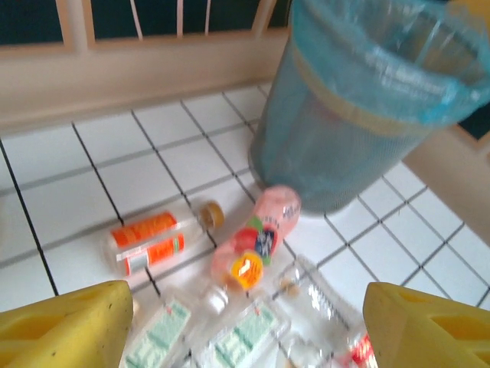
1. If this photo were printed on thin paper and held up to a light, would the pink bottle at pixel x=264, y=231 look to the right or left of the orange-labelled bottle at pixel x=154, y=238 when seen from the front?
right
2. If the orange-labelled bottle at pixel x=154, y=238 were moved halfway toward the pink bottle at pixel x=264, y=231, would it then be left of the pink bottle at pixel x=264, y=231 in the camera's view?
yes
